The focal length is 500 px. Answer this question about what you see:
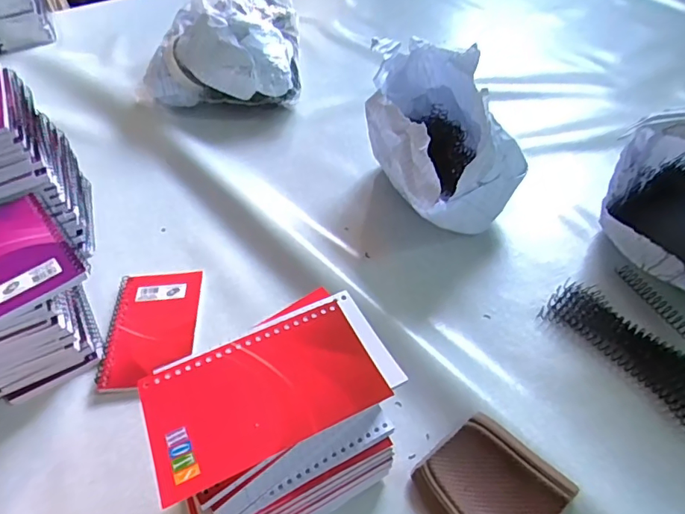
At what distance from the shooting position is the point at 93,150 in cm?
69.3

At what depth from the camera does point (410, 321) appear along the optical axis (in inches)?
18.87

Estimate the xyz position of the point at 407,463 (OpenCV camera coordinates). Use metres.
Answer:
(0.051, 0.162, 0.395)

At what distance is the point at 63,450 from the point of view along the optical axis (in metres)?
0.419

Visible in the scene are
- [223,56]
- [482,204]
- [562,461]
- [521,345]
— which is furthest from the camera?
[223,56]

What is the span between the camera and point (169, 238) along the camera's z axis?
0.582 m

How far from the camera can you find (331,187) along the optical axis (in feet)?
2.036

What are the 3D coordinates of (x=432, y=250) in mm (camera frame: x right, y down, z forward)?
(97, -7, 546)

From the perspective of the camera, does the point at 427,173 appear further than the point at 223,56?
No

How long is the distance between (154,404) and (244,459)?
0.064 m

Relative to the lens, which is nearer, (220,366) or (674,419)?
(220,366)

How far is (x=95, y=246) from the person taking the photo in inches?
22.70

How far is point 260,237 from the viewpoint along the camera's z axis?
0.566m

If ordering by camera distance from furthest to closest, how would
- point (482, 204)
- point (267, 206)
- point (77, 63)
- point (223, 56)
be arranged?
1. point (77, 63)
2. point (223, 56)
3. point (267, 206)
4. point (482, 204)

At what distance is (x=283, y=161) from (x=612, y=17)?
650 millimetres

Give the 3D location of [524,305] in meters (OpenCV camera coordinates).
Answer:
(0.178, 0.047, 0.492)

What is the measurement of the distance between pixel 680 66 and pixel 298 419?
0.766 metres

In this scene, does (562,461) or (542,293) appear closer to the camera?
(562,461)

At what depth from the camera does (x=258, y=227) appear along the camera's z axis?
577mm

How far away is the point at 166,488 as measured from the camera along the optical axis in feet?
0.831

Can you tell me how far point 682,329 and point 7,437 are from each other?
1.950ft

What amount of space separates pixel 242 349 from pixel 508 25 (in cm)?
102.0

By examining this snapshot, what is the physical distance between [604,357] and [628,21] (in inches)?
26.25
